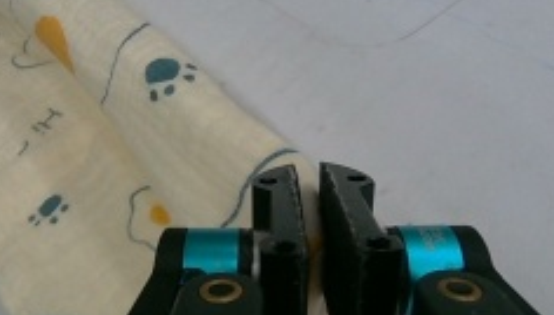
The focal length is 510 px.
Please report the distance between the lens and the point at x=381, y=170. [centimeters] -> The camera is 16.8 centimeters from the point at x=381, y=170.
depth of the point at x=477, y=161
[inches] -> Somewhere near 6.4 inches.
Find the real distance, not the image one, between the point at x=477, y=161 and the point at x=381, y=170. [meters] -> Estimated: 0.029 meters.
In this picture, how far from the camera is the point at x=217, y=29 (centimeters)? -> It's roughly 23.0 centimeters from the lens.
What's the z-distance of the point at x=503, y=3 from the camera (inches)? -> Roughly 7.7 inches from the viewpoint.
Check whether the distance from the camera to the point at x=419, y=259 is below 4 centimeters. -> No
